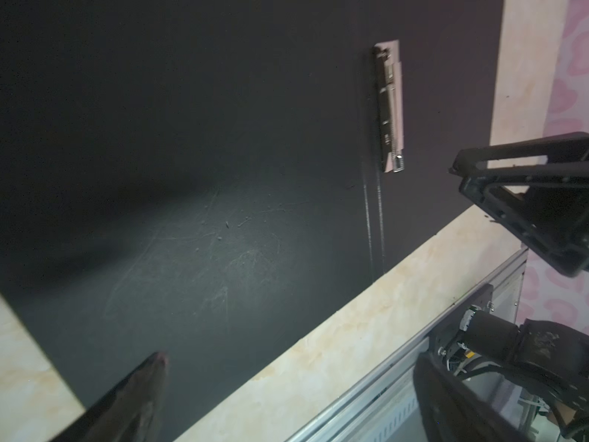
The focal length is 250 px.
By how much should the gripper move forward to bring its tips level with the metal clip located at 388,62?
18.3 cm.
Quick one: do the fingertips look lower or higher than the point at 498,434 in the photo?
Higher.
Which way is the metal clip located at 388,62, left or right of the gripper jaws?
Right.
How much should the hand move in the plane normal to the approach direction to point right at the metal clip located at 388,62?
Right: 8.6 cm; up: 10.6 cm.
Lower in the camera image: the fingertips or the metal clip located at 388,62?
The fingertips.
